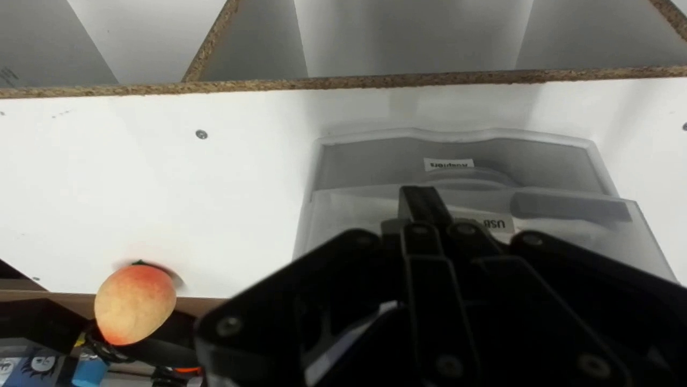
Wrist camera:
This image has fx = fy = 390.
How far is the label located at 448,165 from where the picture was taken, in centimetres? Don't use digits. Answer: twenty-three centimetres
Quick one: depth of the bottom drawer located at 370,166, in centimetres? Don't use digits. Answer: twenty-three centimetres
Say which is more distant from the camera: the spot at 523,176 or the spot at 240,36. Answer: the spot at 240,36
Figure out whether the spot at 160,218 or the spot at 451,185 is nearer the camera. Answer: the spot at 451,185
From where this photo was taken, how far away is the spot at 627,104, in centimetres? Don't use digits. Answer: twenty-two centimetres
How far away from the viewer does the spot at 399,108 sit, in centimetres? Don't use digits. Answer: twenty-four centimetres
